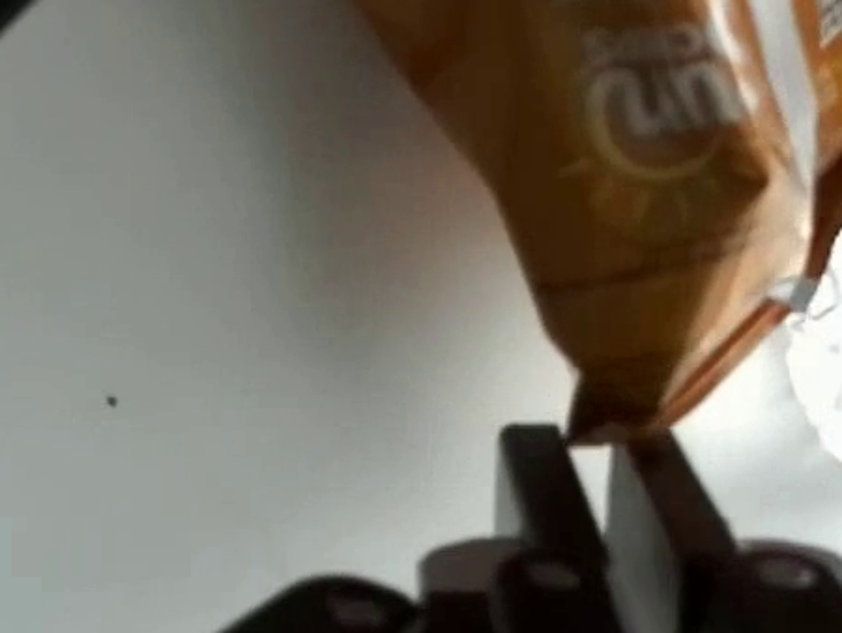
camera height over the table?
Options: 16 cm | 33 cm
16 cm

